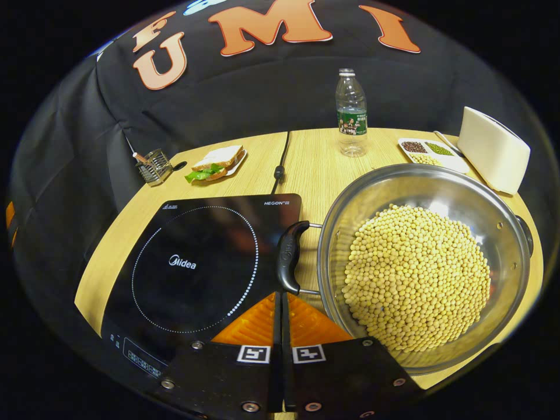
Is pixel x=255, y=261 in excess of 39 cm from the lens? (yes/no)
no
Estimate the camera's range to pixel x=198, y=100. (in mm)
Depth: 545 mm.
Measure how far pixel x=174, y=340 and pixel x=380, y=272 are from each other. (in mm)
I get 242 mm.
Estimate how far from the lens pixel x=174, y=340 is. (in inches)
That's 4.9 in.
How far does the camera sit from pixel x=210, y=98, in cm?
Somewhere near 53.9 cm.
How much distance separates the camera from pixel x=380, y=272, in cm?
The depth is 17.8 cm.
